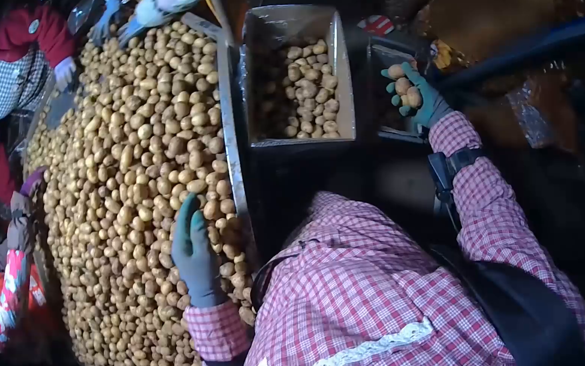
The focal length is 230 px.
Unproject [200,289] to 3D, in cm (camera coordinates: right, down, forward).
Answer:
(-13.7, 15.1, 29.5)

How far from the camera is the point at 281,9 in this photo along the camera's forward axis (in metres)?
0.500

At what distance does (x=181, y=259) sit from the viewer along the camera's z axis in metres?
0.303

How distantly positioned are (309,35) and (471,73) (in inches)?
36.77

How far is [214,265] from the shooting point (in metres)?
0.314

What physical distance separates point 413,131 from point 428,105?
11.37 inches

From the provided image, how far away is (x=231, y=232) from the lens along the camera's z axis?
0.450 m

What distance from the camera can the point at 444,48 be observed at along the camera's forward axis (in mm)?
917

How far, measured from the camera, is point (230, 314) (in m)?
0.303

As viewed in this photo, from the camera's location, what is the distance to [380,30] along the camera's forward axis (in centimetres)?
119.5

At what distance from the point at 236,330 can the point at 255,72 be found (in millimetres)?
644

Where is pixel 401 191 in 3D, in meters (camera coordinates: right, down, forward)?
(0.652, 0.044, 1.293)

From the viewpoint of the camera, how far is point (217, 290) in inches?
12.16

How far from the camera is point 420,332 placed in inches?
4.39

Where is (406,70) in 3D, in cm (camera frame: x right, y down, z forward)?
(22.1, -23.2, 38.6)

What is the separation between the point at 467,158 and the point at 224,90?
0.499 metres
